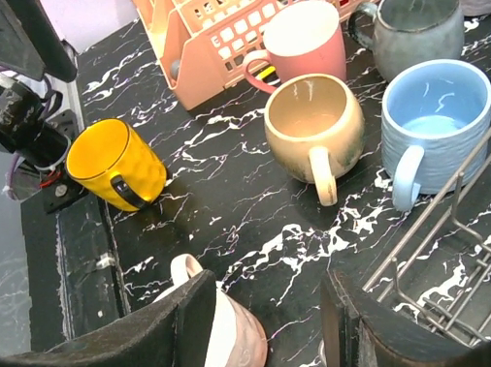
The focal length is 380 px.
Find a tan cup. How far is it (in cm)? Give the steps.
Location: (312, 114)
Endpoints: (278, 89), (353, 165)
Size in the image = sqrt((353 - 278)**2 + (165 - 89)**2) = 107 px
True size ~ 10.8 cm
Depth = focal length * true size / size in the image = 380 * 10.8 / 107 = 38.4 cm
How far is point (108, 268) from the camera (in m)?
0.468
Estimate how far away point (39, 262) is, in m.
0.506
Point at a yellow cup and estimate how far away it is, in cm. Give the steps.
Location: (136, 182)
Endpoints: (81, 133), (151, 202)
Size in the image = sqrt((151 - 81)**2 + (202 - 133)**2) = 98 px
True size ~ 11.6 cm
Depth = focal length * true size / size in the image = 380 * 11.6 / 98 = 45.0 cm
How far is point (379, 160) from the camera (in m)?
0.421
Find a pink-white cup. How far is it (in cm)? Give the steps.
Location: (304, 44)
Endpoints: (250, 52), (341, 38)
Size in the image = sqrt((341 - 250)**2 + (52 - 38)**2) = 92 px
True size ~ 10.1 cm
Depth = focal length * true size / size in the image = 380 * 10.1 / 92 = 41.7 cm
